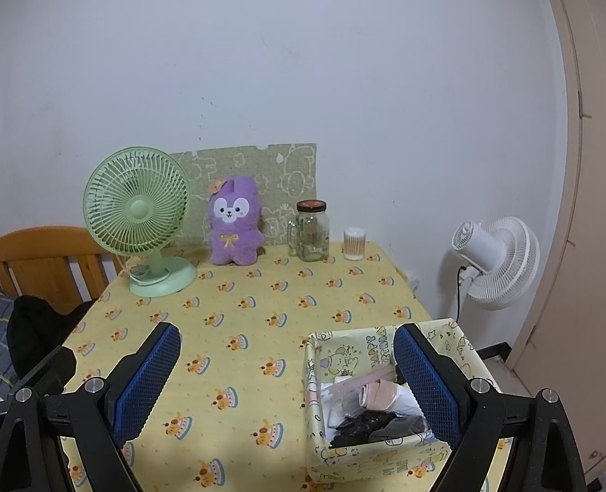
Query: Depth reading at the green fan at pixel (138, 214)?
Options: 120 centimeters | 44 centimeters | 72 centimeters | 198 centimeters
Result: 44 centimeters
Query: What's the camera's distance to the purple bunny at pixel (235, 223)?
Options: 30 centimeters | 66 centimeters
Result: 66 centimeters
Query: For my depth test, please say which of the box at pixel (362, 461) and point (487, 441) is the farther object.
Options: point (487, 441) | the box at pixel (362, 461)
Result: the box at pixel (362, 461)
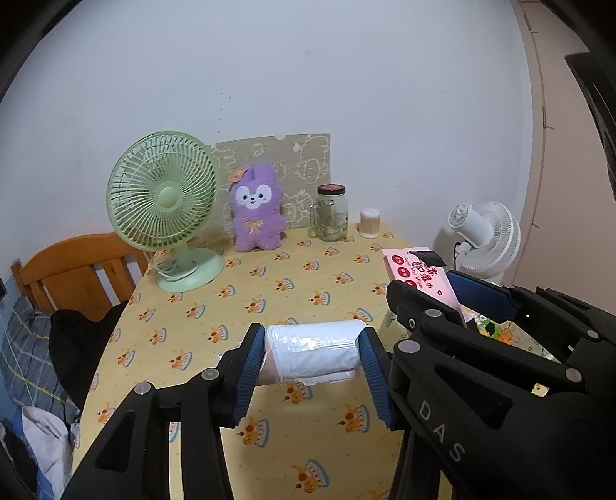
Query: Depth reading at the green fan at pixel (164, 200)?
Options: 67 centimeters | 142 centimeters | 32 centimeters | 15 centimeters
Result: 32 centimeters
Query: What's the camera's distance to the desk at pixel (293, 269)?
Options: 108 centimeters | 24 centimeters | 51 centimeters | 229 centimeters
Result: 51 centimeters
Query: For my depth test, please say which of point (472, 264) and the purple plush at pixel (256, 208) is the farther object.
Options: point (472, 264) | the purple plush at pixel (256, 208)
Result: point (472, 264)
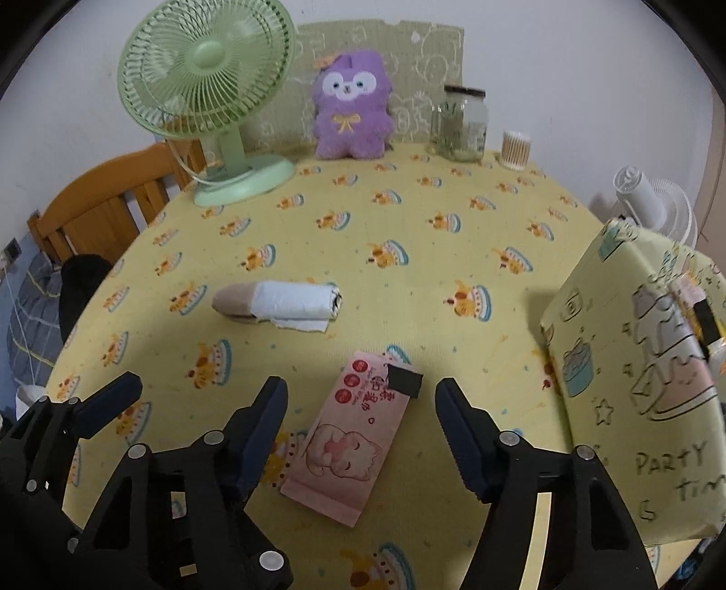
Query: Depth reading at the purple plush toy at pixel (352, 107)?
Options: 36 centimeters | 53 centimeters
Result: 36 centimeters
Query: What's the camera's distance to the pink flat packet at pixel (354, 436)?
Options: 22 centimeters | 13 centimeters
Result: 13 centimeters
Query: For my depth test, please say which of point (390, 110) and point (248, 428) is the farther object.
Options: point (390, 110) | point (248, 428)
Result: point (390, 110)
